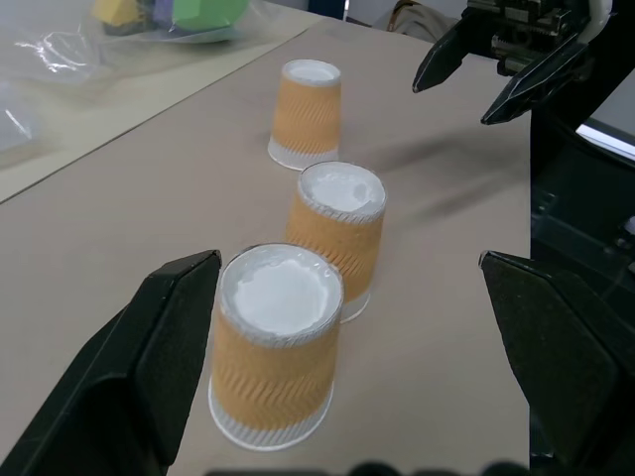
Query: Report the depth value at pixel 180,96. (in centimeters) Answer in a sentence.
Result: The camera is separated from pixel 180,96 by 44.3 centimeters.
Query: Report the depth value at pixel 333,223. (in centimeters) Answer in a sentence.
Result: The camera is separated from pixel 333,223 by 21.0 centimeters.
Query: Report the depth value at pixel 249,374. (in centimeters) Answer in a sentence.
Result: The camera is separated from pixel 249,374 by 16.5 centimeters.
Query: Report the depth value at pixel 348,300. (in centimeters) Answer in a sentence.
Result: The camera is separated from pixel 348,300 by 24.7 centimeters.
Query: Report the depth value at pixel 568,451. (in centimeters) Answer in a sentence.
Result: The camera is separated from pixel 568,451 by 6.9 centimeters.
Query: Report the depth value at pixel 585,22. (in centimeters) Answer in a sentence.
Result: The camera is separated from pixel 585,22 by 25.4 centimeters.
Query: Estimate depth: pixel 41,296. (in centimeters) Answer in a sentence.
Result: In this image, the depth of pixel 41,296 is roughly 23.9 centimeters.
